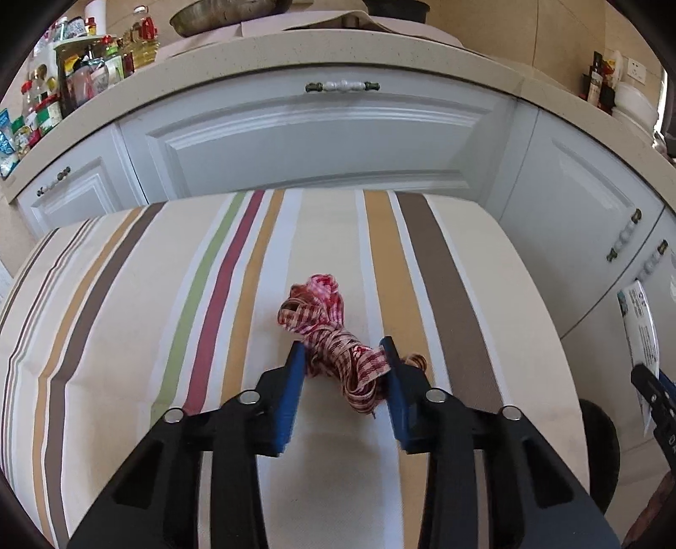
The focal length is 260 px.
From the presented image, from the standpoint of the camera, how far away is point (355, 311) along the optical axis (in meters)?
0.151

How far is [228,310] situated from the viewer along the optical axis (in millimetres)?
150

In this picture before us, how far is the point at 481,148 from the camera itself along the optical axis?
474mm

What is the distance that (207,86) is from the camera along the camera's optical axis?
0.884ft

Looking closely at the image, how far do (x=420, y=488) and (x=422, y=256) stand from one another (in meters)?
0.150

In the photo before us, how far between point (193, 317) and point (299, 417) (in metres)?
0.092

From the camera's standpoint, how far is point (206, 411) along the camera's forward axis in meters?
0.108

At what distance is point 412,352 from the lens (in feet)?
0.438

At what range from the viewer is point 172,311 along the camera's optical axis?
0.147 metres

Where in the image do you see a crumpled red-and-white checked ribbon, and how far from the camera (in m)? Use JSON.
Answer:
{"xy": [333, 338], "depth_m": 0.109}

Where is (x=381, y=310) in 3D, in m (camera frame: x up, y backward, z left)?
(-0.016, -0.152, -0.023)

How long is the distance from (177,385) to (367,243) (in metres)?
0.159

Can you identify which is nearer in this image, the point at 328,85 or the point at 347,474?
the point at 347,474

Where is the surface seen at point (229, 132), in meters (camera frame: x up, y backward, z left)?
(0.250, -0.347, 0.186)

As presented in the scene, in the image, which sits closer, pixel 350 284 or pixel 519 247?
pixel 350 284

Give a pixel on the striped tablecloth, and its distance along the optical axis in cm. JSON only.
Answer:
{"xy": [126, 316], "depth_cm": 14.2}

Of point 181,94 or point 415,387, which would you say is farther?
point 181,94

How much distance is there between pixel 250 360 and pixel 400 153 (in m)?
0.476

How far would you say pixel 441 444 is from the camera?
0.055 metres
